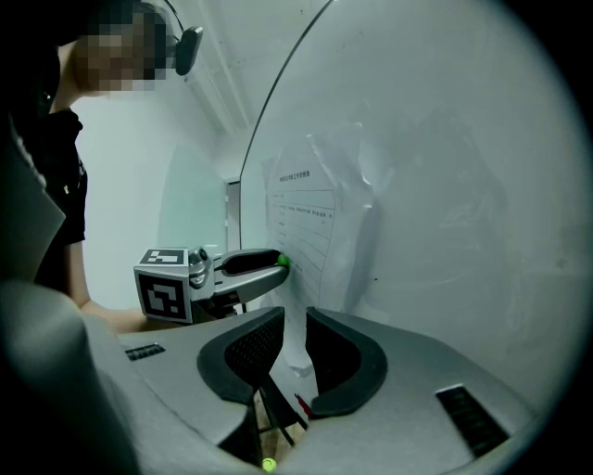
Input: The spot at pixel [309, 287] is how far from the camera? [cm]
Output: Around 14.9 centimetres.
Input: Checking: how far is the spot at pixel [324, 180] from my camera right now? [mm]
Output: Around 126 millimetres.
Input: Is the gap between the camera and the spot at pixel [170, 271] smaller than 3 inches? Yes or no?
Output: No.
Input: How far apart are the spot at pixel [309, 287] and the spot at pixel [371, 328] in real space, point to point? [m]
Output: Around 0.086 metres.
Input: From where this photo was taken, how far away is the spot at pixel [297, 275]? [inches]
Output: Around 6.7 inches.
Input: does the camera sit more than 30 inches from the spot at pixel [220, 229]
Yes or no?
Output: Yes.
